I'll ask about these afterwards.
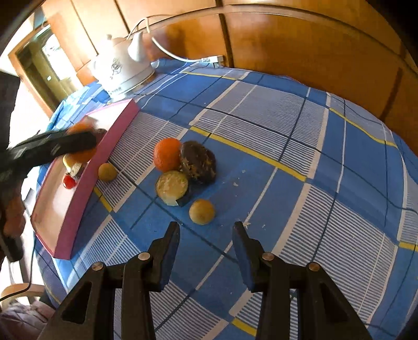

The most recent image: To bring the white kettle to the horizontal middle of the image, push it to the right.
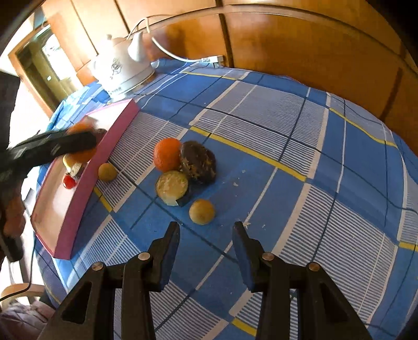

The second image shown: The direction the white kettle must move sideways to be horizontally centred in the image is right.
